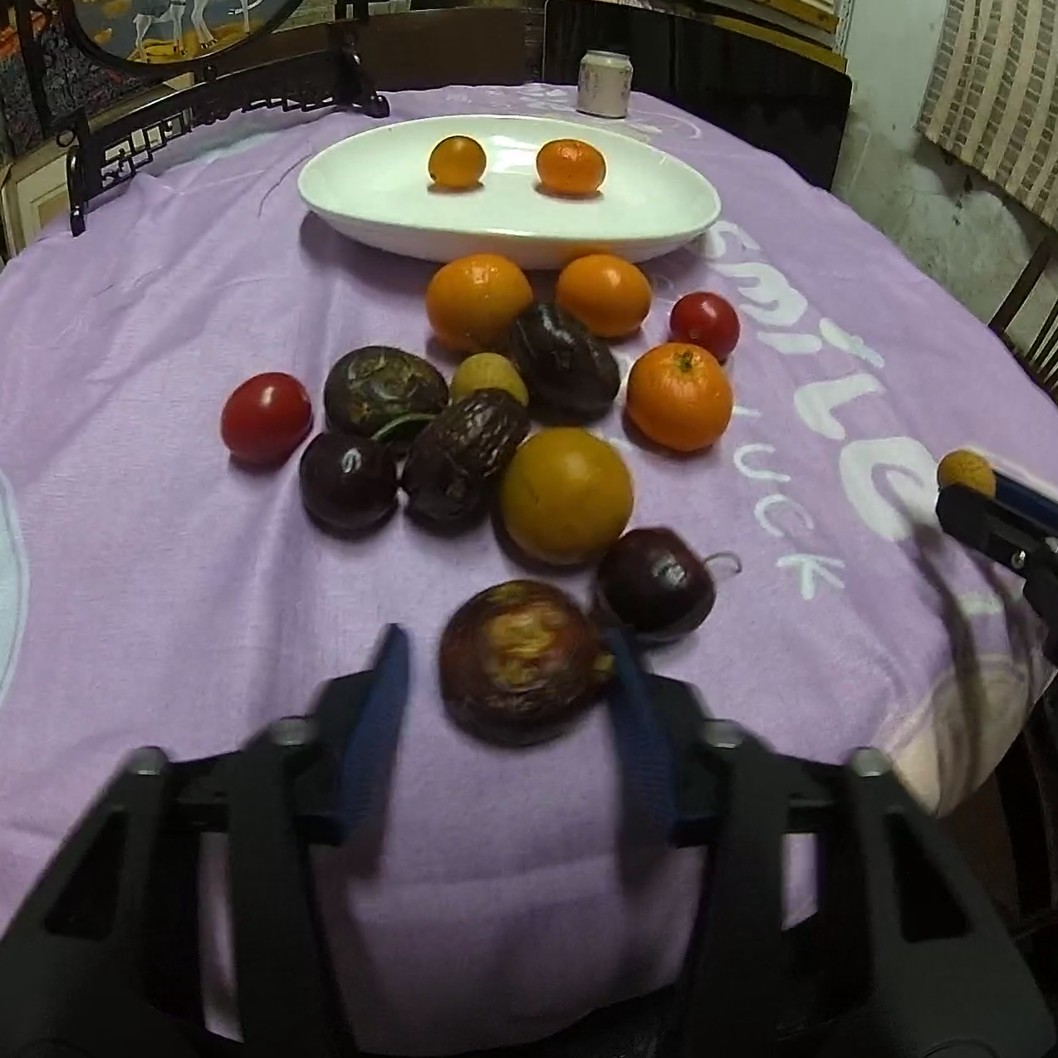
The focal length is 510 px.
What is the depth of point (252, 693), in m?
0.11
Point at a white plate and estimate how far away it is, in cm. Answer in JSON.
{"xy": [369, 186], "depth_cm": 27.7}
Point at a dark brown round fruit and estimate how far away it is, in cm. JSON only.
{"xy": [655, 583], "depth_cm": 11.7}
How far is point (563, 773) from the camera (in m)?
0.11
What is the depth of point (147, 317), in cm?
20.6
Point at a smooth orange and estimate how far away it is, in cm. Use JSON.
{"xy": [678, 392], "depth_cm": 15.5}
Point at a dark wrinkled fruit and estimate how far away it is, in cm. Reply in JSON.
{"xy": [526, 662], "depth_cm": 10.5}
